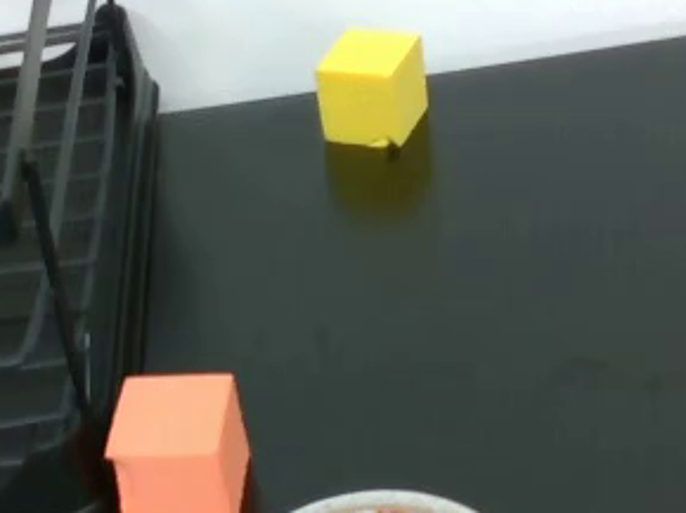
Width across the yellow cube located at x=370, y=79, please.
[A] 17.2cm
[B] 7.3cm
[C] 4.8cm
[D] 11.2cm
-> [C] 4.8cm
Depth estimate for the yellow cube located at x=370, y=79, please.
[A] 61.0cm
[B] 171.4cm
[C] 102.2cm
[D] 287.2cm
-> [A] 61.0cm
